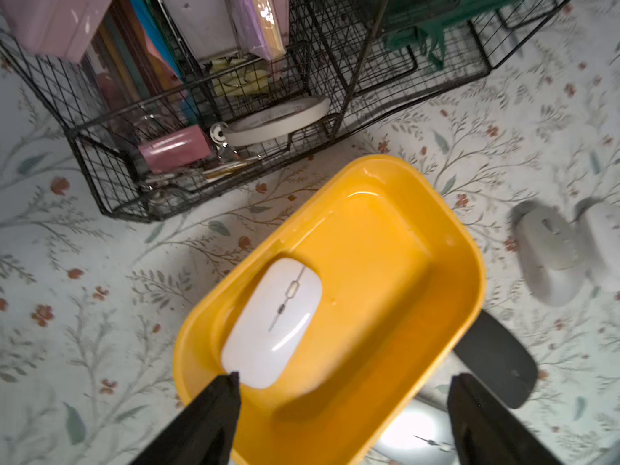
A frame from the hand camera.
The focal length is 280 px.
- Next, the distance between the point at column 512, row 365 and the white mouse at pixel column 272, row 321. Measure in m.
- Approximately 0.25 meters
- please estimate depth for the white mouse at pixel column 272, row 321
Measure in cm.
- Approximately 25 centimeters
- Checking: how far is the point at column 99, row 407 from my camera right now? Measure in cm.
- Approximately 27 centimeters
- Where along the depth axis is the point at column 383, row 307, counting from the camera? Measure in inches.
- Approximately 11 inches
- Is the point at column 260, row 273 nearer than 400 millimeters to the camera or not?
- Yep
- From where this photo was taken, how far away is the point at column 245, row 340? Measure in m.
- Approximately 0.25 meters
